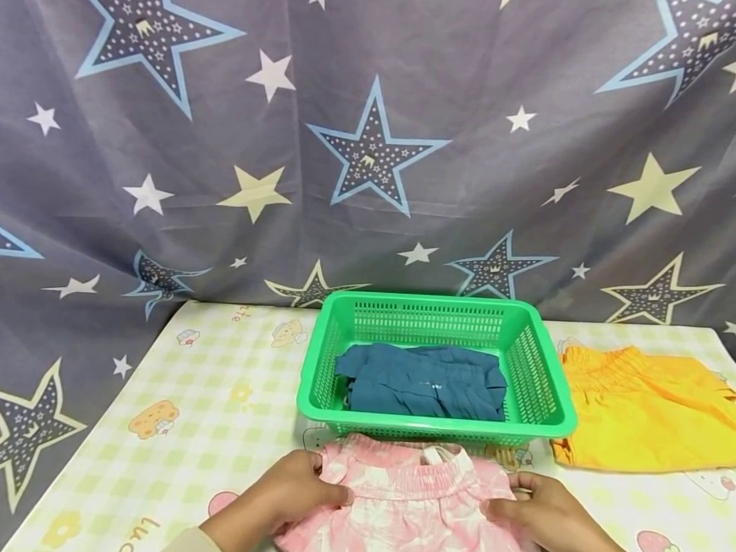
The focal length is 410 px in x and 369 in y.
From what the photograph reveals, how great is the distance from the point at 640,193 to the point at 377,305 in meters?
0.452

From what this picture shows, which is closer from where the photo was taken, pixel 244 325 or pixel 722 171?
pixel 722 171

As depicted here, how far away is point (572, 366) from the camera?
66.4 centimetres

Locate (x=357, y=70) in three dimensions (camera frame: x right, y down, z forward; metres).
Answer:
(-0.013, -0.271, 0.498)

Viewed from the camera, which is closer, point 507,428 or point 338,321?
point 507,428

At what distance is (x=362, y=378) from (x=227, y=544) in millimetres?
259

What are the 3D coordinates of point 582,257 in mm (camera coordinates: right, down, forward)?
(366, -34, 701)

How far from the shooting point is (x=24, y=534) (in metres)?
0.482

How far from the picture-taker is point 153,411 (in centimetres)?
62.5

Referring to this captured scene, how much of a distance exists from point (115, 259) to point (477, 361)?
0.570 meters

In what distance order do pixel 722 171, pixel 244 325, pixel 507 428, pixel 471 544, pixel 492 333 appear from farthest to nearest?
pixel 244 325, pixel 492 333, pixel 722 171, pixel 507 428, pixel 471 544

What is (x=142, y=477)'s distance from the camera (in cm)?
54.0

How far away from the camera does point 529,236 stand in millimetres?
718

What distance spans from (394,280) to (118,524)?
1.778ft

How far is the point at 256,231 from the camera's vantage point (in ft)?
2.277

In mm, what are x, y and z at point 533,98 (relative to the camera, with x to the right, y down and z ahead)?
(203, -241, 510)

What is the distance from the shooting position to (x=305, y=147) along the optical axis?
599 mm

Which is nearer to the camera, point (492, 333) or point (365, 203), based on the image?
point (365, 203)

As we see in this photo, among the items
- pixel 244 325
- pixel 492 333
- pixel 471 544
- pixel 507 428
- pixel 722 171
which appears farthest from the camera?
pixel 244 325

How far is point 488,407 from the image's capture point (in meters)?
0.537

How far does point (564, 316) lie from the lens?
775 mm

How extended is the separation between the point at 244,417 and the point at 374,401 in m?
0.210

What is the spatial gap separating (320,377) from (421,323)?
22.2 centimetres
